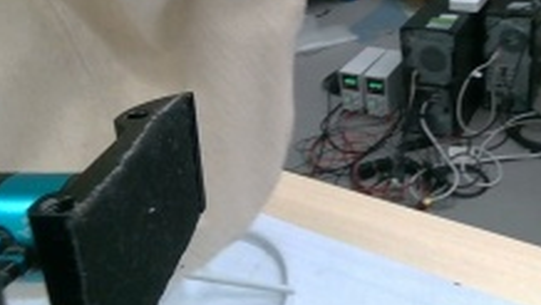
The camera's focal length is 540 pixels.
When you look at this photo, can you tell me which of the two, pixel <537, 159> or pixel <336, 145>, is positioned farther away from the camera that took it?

Pixel <336, 145>

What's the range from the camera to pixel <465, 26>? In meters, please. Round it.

Around 1.5 m

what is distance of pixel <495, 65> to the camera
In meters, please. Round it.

Around 1.6 m

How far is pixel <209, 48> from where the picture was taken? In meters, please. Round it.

Around 0.2 m

